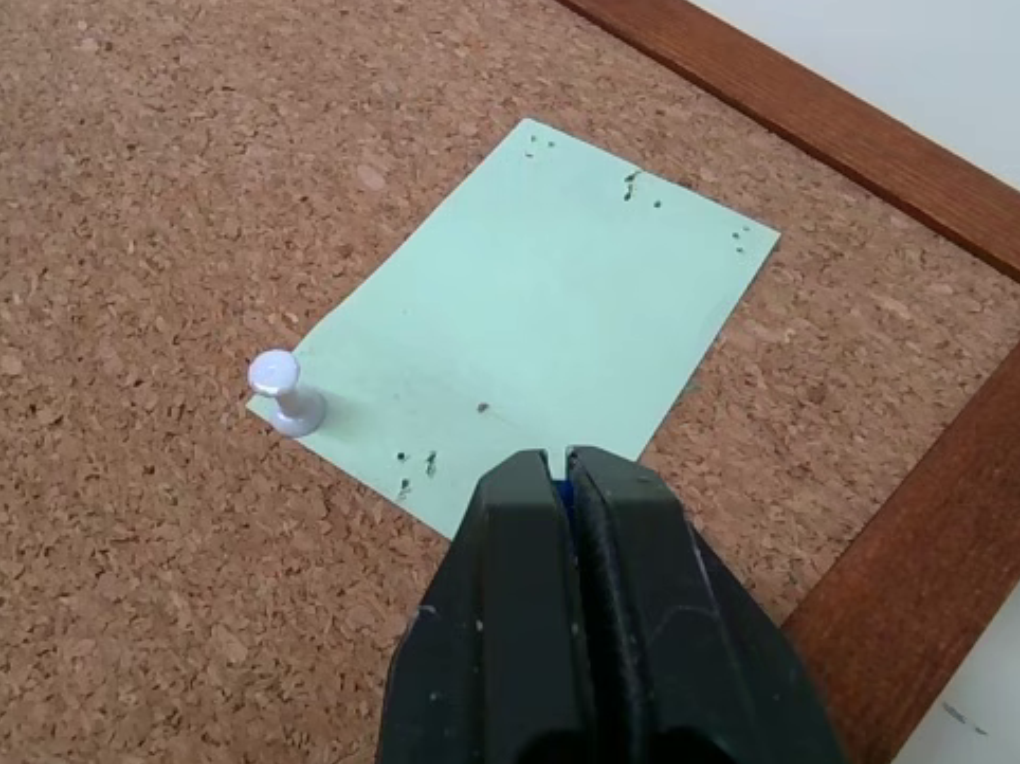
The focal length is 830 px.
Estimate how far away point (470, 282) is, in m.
0.129
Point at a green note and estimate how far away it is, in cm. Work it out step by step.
Pixel: (538, 331)
Edge pixels: (400, 248), (661, 417)
Apparent span = sqrt((661 - 400)^2 + (417 - 248)^2) = 311 px
Physical span ≈ 4.9 cm
Depth = focal length * physical span / apparent span = 830 * 4.9 / 311 = 13.1 cm
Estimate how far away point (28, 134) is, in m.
0.143
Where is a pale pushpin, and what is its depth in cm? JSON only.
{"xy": [284, 394], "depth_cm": 10.5}
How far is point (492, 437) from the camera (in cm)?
11.5
